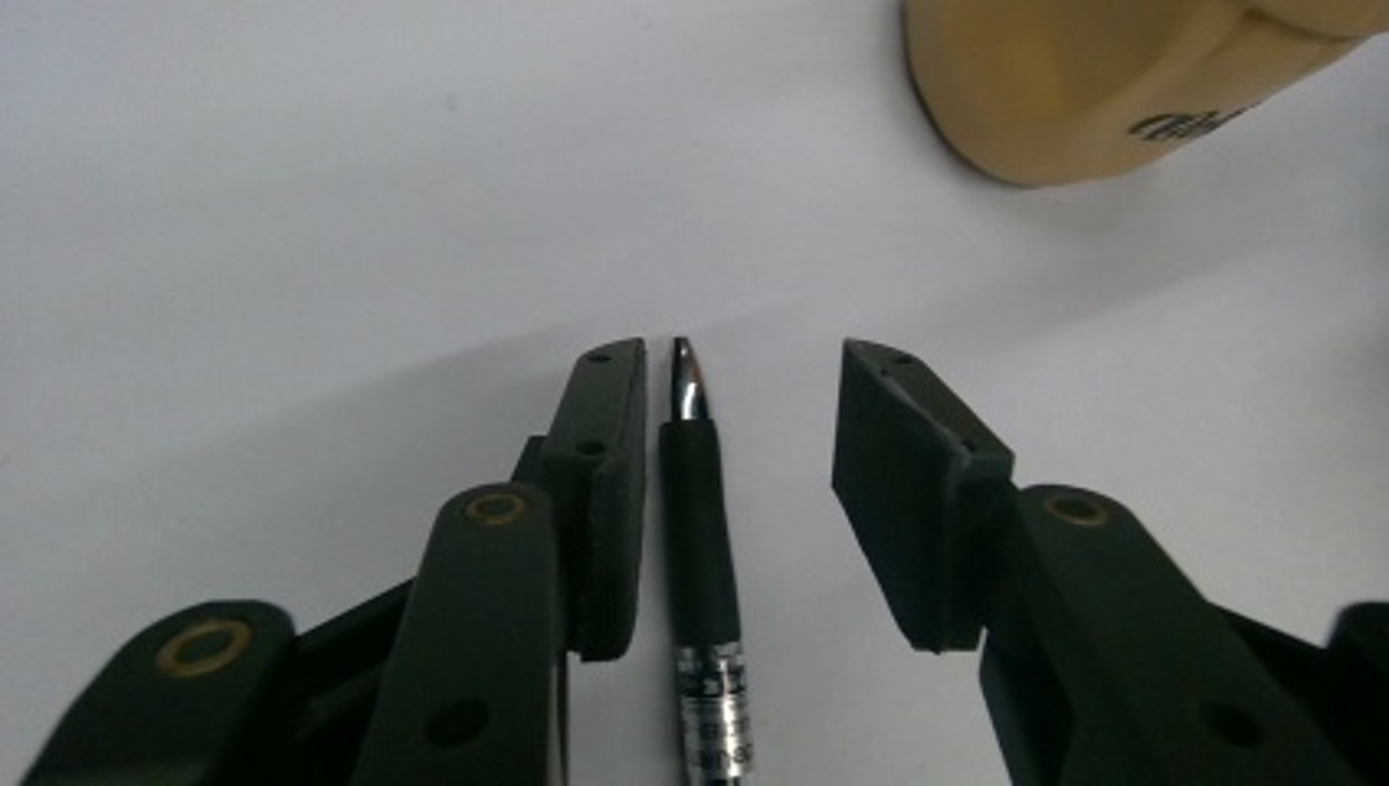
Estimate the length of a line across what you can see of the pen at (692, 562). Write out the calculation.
True size ≈ 1.1 cm
Edges: (665, 566), (730, 559)
Size in the image = sqrt((730 - 665)^2 + (566 - 559)^2) = 65 px
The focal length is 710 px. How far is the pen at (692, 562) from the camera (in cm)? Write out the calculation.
Distance from the camera = focal length * true size / size in the image = 710 * 1.1 / 65 = 12.0 cm
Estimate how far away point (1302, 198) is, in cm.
20.4
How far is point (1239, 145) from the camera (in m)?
0.201
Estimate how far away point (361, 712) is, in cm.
6.3
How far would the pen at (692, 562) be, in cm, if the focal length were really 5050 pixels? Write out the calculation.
Distance from the camera = focal length * true size / size in the image = 5050 * 1.1 / 65 = 85.5 cm
